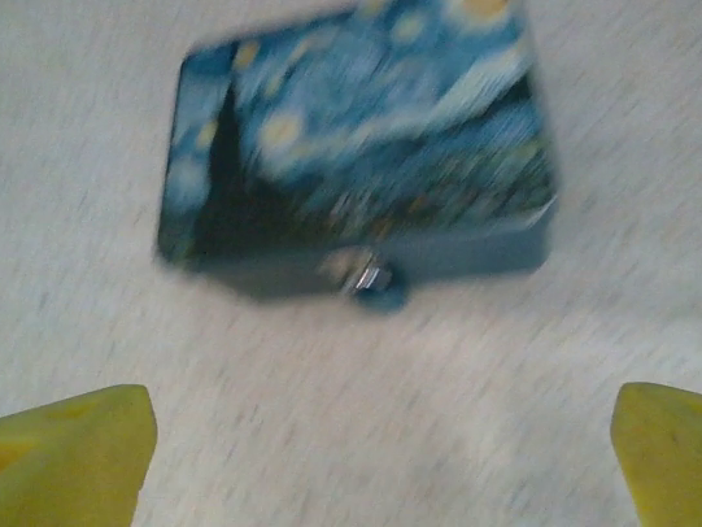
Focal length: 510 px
- Is the padlock @ 371,282 less than 31 centimeters from the gripper's fingertips?
- yes
